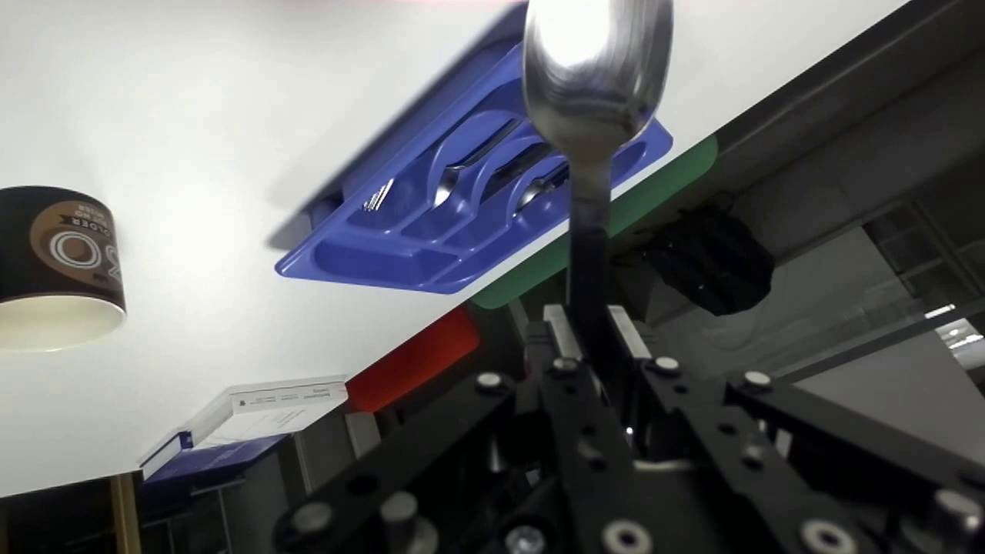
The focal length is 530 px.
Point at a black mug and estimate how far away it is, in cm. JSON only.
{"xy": [63, 306], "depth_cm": 36.1}
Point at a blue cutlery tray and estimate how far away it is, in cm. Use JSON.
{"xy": [449, 193], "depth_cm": 54.0}
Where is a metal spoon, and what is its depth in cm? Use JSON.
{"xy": [596, 41], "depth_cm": 15.1}
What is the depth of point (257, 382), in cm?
88.6
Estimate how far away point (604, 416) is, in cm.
10.0
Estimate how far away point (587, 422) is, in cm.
9.8
